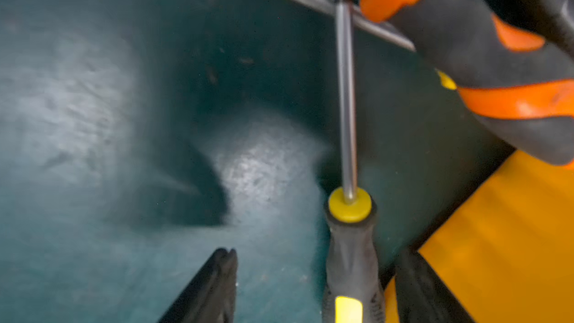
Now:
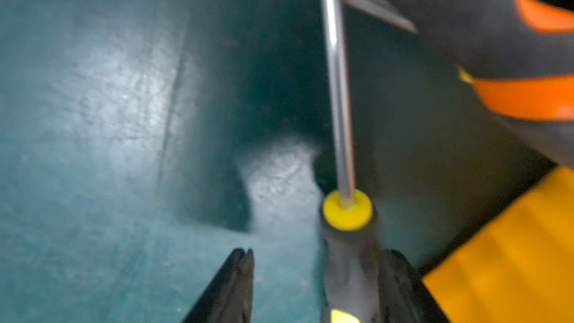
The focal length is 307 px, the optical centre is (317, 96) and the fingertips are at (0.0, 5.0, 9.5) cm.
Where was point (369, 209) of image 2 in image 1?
[369, 202]
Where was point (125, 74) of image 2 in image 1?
[145, 93]
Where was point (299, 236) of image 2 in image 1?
[302, 234]
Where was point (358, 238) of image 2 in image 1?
[360, 229]
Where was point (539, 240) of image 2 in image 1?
[503, 216]
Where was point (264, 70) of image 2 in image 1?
[276, 84]
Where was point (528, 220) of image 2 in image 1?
[493, 200]
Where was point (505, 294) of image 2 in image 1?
[481, 264]
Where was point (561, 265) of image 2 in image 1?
[522, 233]
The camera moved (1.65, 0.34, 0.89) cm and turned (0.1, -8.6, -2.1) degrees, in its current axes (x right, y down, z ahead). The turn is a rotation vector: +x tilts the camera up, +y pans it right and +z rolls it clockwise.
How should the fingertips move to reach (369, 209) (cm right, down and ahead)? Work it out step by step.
Same point in image 1: (369, 202)
Lens distortion: small
Without the rotation = (369, 202) rotated by (-0.1, 8.6, 2.1) degrees = (414, 209)
Shift in x = 414 - 369 = 45 px
Pixels from centre = 414 - 317 = 97 px
Depth = (focal length * move right - pixels from centre * move ahead) / shift = (307 * 1.65 - 97 * 0.89) / 45 = (506.55 - 86.33) / 45 = 420.22 / 45 = 9.3 cm
Right of the camera: about 1.6 cm
Down from the camera: about 3.2 cm
Offset = (right, down, depth) - fingertips = (1.6, 3.2, 9.3) - (0.0, 5.0, 9.5) = (1.6, -1.8, -0.2) cm
If I closed now, would that point be between the fingertips? maybe
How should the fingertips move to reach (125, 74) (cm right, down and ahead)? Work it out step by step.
Same point in image 1: (145, 93)
Lens distortion: small
Without the rotation = (145, 93) rotated by (-0.1, 8.6, 2.1) degrees = (201, 89)
Shift in x = 201 - 125 = 76 px
Pixels from centre = 201 - 317 = -116 px
Depth = (focal length * move right - pixels from centre * move ahead) / shift = (307 * 1.65 - (-116) * 0.89) / 76 = (506.55 - (-103.24)) / 76 = 609.79 / 76 = 8.0 cm
Right of the camera = (x - centre x) * depth / focal length = (125 - 317) * 8.0 / 307 = -5.0 cm
Down from the camera = (y - centre y) * depth / focal length = (74 - 96) * 8.0 / 307 = -0.6 cm
Offset = (right, down, depth) - fingertips = (-5.0, -0.6, 8.0) - (0.0, 5.0, 9.5) = (-5.0, -5.6, -1.5) cm
If I closed now, would that point be between the fingertips? no
